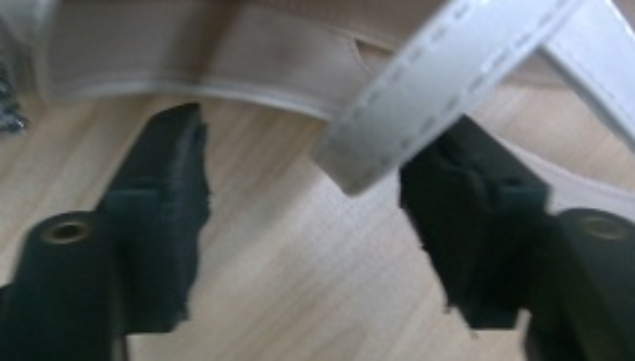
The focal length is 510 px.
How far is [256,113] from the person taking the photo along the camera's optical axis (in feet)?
0.44

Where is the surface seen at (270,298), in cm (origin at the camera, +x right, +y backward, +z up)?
(-1.3, -14.1, -3.2)

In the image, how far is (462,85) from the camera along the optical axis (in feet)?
0.23

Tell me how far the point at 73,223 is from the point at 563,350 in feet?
0.23

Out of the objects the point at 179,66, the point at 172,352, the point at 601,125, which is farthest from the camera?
the point at 601,125

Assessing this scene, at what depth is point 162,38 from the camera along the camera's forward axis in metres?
0.11

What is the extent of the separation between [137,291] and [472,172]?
56 millimetres

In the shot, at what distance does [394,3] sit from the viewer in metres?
0.11

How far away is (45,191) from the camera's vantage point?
0.404 feet

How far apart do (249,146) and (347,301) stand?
2.05 inches

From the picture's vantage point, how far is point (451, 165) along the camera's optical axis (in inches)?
3.51

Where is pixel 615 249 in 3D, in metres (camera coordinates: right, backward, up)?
(0.040, -0.073, -0.009)

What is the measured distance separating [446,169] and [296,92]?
4.2 centimetres

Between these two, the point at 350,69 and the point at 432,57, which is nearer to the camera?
the point at 432,57

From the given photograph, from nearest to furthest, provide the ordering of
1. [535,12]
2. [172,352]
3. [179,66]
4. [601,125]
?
[535,12] → [179,66] → [172,352] → [601,125]

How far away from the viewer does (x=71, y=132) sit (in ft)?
0.40

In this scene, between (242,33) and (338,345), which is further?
(338,345)

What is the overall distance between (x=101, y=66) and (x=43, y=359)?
67mm

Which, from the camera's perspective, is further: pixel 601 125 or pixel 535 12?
pixel 601 125

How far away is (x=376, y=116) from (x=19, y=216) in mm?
99

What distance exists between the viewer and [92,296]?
6.1 centimetres

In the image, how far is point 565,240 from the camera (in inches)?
2.92

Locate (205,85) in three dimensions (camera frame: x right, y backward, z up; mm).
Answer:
(-25, -111, 21)
